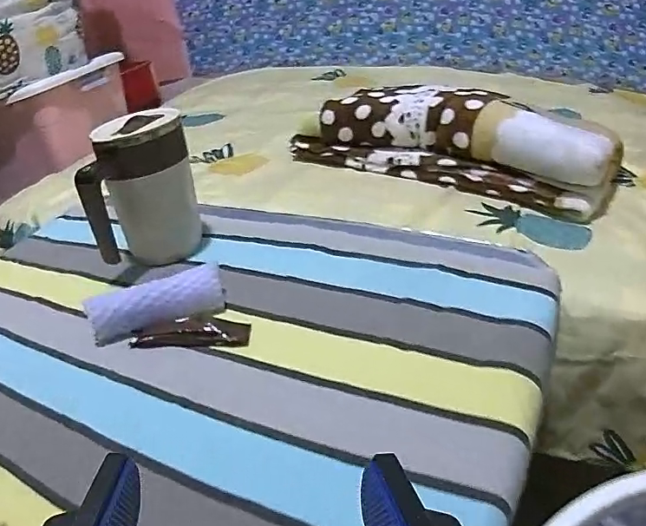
<question>Which is closer to the camera if you compare point (125, 377) and point (485, 253)?</question>
<answer>point (125, 377)</answer>
<question>At what distance from the camera does point (341, 246) appear?</question>
<answer>approximately 49 cm</answer>
<question>Seen from the camera, which is farther off, point (22, 502) or point (228, 204)?</question>
<answer>point (228, 204)</answer>
<question>which one is more distant point (586, 275) or point (218, 30)</question>
<answer>point (218, 30)</answer>
